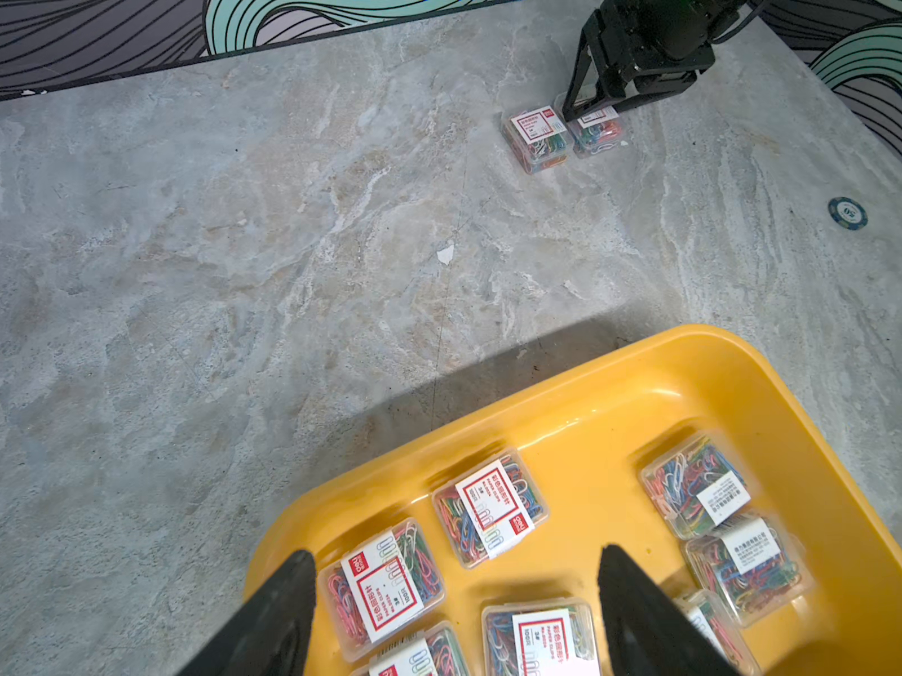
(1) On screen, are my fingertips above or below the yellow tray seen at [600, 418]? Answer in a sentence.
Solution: In the picture, the fingertips are below the yellow tray seen at [600, 418].
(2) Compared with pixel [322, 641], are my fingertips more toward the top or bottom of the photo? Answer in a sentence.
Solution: The fingertips are closer to the top edge than pixel [322, 641].
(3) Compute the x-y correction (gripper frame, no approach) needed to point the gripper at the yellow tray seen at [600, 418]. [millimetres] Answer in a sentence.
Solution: You'd move 116 mm right and 99 mm down.
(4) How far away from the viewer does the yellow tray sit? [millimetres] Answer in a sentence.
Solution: I'd say 305 mm.
